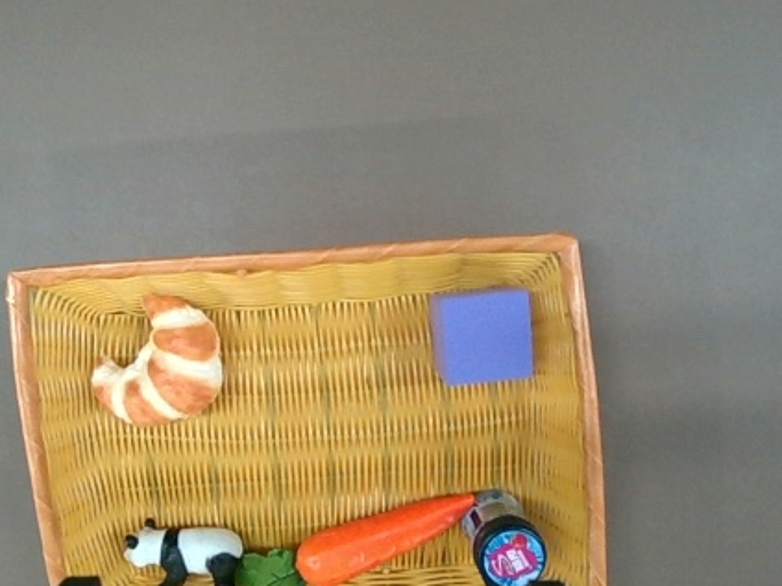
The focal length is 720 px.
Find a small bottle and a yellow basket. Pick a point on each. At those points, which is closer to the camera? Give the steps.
Small bottle: at (507, 546), depth: about 47.7 cm
Yellow basket: at (335, 426), depth: about 55.6 cm
Depths: 47.7 < 55.6
Closer: small bottle
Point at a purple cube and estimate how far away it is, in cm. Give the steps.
Position in the image: (483, 329)
Edge pixels: (434, 340), (532, 332)
Size in the image = sqrt((532 - 434)^2 + (340 - 332)^2) = 98 px
Actual size: about 6.6 cm
Depth = focal length * actual size / size in the image = 720 * 6.6 / 98 = 48.5 cm
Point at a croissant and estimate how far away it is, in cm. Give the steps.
Position in the image: (171, 381)
Edge pixels: (127, 420), (204, 315)
Size in the image = sqrt((204 - 127)^2 + (420 - 315)^2) = 130 px
Actual size: about 9.4 cm
Depth = focal length * actual size / size in the image = 720 * 9.4 / 130 = 52.1 cm
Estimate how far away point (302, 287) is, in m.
0.53
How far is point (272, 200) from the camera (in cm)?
54.4
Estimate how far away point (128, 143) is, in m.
0.54
